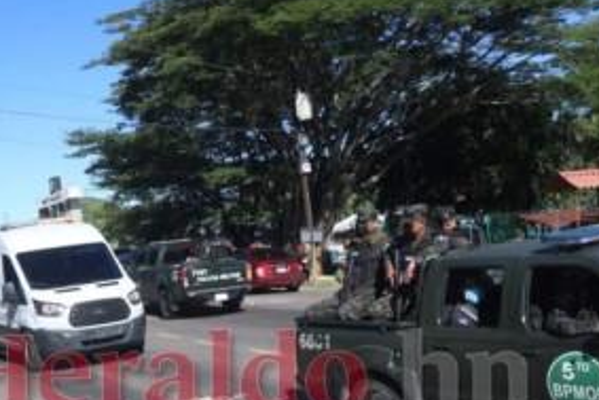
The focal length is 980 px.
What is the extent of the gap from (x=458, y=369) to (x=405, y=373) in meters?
0.48

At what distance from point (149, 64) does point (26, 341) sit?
23941 millimetres

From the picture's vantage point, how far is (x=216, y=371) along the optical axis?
13291mm

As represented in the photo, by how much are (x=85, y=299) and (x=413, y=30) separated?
19643 mm

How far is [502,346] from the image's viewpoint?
265 inches

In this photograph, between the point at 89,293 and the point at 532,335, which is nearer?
the point at 532,335

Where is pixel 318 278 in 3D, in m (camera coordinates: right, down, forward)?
(0.60, 2.55, 32.21)

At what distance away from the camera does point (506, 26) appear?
106 feet

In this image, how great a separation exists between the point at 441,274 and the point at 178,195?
38.5m

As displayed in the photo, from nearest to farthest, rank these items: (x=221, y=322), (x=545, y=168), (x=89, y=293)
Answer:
(x=89, y=293), (x=221, y=322), (x=545, y=168)

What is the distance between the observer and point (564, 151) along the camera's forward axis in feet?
151

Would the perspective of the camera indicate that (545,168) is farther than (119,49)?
Yes

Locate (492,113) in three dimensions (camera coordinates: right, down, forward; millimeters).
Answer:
(7676, -3460, 41296)

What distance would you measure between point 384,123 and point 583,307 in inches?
1217

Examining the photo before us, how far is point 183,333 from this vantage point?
1932cm

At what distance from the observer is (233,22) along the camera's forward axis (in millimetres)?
31839

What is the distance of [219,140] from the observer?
130 feet

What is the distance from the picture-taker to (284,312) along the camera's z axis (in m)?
22.1

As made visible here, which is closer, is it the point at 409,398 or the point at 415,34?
the point at 409,398

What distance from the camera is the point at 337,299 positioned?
8687 mm

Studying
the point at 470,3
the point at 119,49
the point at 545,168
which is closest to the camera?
the point at 470,3

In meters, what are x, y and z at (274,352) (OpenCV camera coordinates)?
(-0.38, 2.26, 14.59)

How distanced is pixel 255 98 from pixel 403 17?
270 inches
